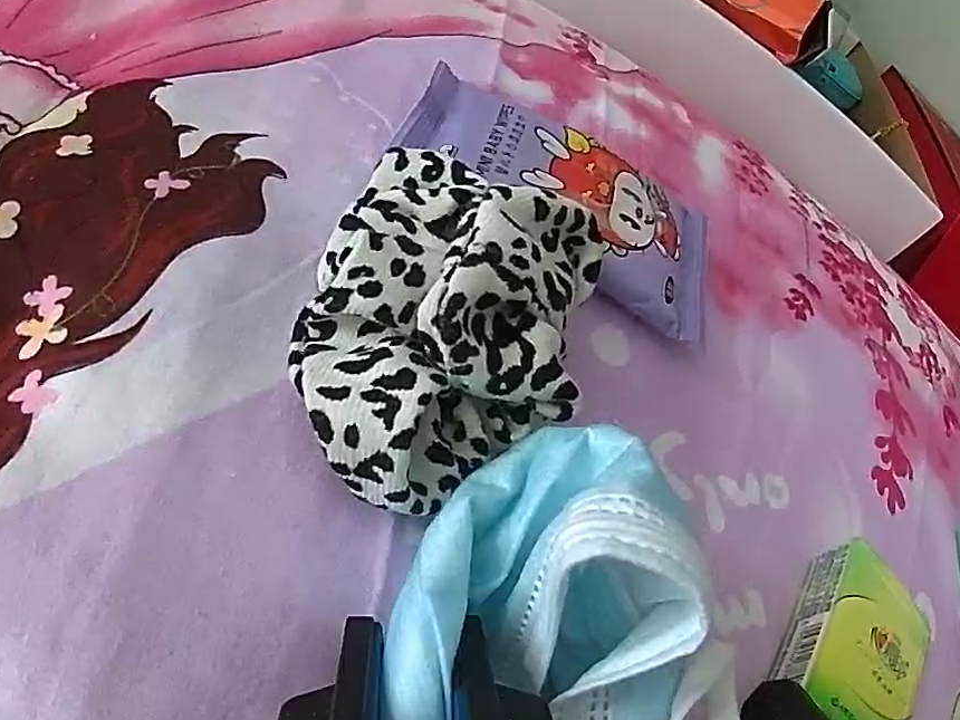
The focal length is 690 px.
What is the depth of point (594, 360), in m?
0.179
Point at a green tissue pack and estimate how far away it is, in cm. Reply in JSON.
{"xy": [855, 643], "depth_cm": 14.8}
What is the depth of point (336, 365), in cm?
11.8
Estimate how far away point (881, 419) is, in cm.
23.0
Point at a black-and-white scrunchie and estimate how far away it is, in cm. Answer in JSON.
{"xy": [428, 346], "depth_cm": 11.4}
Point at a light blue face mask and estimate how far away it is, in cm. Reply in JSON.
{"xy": [564, 543], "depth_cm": 10.2}
